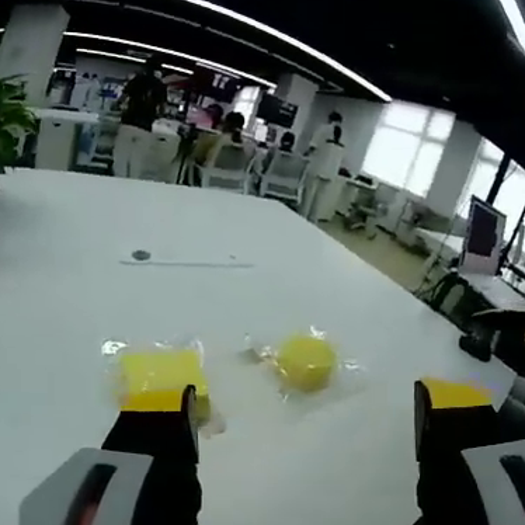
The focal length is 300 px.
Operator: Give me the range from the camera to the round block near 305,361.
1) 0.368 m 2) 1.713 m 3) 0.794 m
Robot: 1
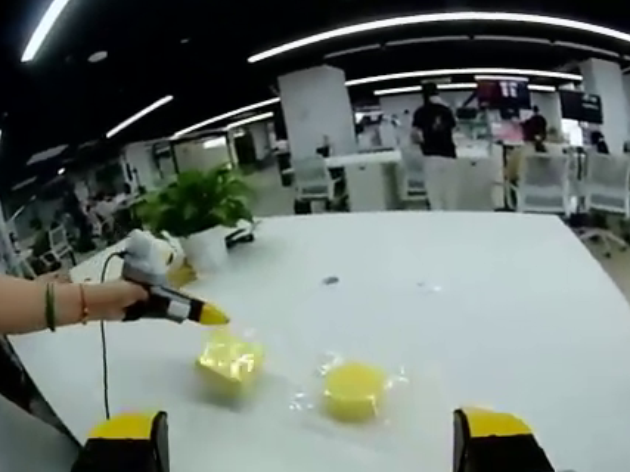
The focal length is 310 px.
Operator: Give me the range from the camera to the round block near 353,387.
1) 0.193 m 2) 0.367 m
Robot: 2
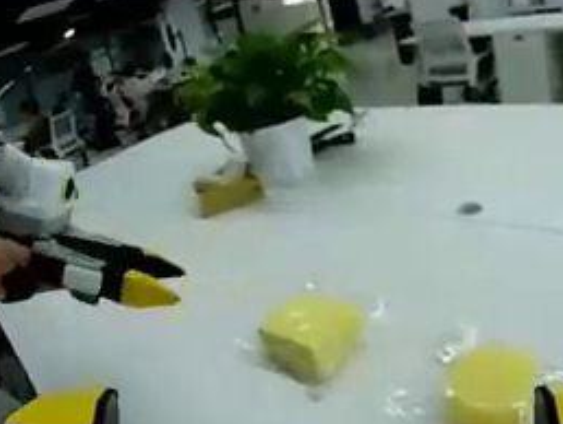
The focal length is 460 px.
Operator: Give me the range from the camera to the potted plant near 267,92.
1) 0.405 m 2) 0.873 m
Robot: 2
